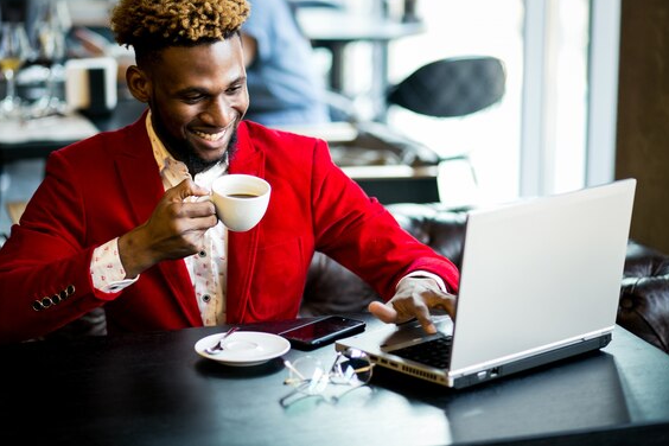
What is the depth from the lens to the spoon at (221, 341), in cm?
182.0
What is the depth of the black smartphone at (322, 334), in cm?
193.5
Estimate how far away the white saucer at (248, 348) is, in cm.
181.8
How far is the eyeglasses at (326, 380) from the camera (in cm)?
173.1
